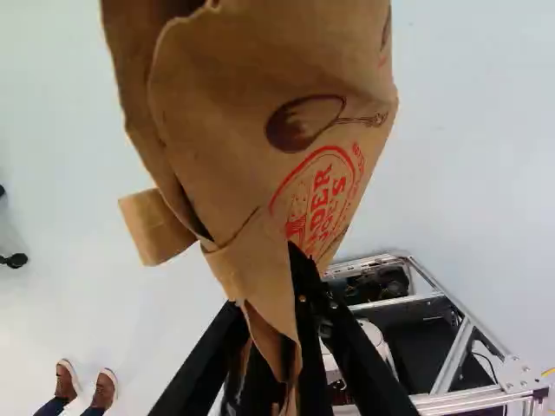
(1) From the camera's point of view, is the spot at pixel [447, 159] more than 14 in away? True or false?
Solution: True.
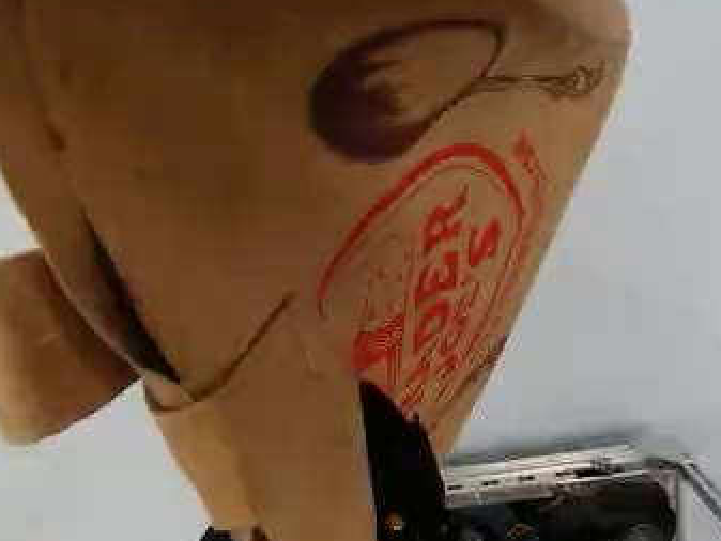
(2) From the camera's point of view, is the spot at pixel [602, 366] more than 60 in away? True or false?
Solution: False.
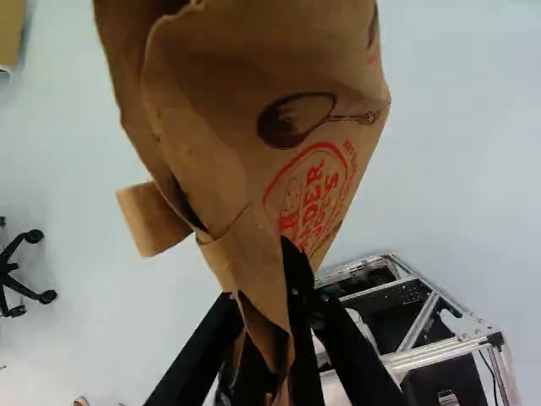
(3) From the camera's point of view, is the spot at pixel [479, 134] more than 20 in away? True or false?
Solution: True.
